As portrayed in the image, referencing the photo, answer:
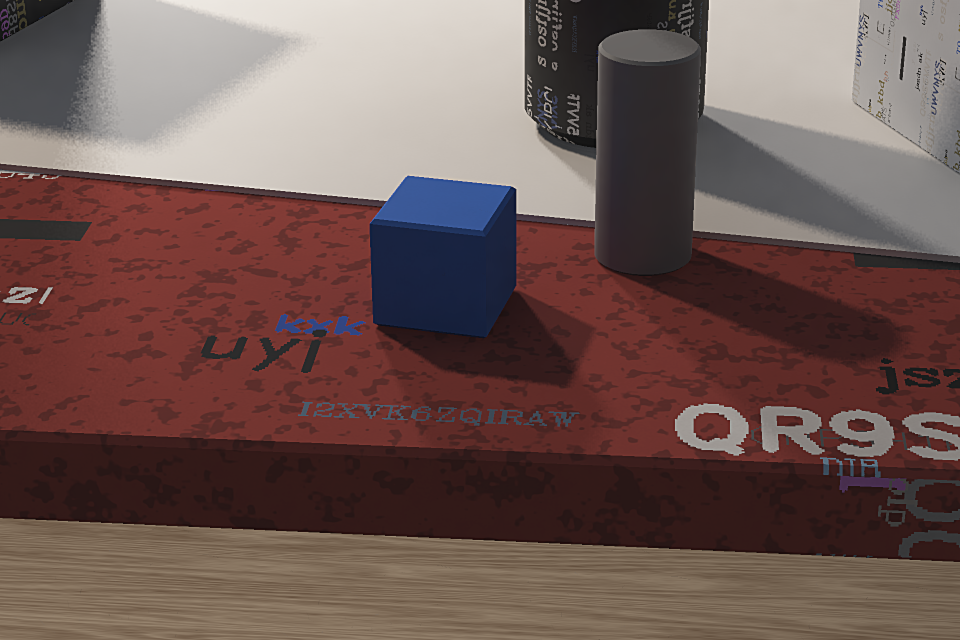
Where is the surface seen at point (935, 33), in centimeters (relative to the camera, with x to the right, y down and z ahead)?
(15.1, -9.5, 66.0)

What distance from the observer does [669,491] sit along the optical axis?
0.51m

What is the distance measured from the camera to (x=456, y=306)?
0.56 m

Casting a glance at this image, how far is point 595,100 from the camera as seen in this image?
67.0 cm

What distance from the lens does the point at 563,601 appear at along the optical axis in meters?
1.70

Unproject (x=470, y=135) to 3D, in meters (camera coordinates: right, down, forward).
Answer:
(-0.003, -0.064, 0.695)

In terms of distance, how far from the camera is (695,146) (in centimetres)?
59.1

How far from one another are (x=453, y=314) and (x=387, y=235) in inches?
1.16

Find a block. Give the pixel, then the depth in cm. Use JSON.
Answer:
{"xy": [443, 256], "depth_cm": 55.6}

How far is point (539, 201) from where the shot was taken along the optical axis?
0.65m

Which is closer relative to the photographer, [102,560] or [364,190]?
[364,190]

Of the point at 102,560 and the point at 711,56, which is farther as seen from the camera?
the point at 102,560

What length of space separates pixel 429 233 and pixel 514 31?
10.08 inches

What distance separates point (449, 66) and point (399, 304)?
211 millimetres

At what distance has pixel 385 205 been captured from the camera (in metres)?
0.57

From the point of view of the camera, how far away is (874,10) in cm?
69.5

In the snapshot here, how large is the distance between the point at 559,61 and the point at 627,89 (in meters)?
0.10

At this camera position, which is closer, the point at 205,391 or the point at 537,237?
the point at 205,391
